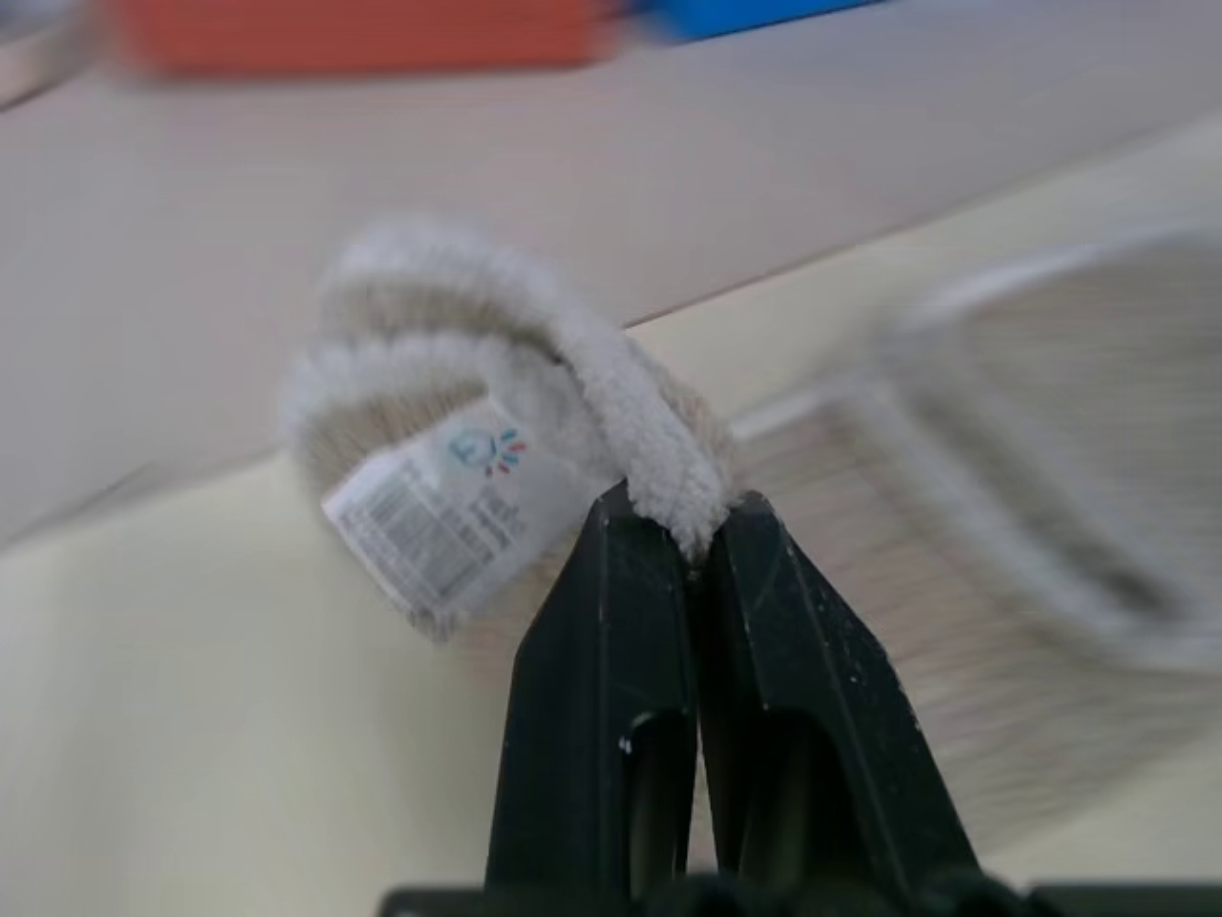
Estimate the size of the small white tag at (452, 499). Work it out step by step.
Real size ≈ 2.7 cm
Opposite edges: (404, 442), (515, 573)
Size in the image = √((515 - 404)² + (573 - 442)²) = 172 px
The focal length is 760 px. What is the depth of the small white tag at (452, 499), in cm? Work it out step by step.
Distance from the camera = focal length × real size / size in the image = 760 × 2.7 / 172 = 11.9 cm
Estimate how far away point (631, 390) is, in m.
0.09
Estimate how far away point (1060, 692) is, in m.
0.16
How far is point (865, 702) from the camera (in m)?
0.06
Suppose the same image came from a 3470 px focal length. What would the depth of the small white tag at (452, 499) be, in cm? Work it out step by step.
Distance from the camera = focal length × real size / size in the image = 3470 × 2.7 / 172 = 54.5 cm
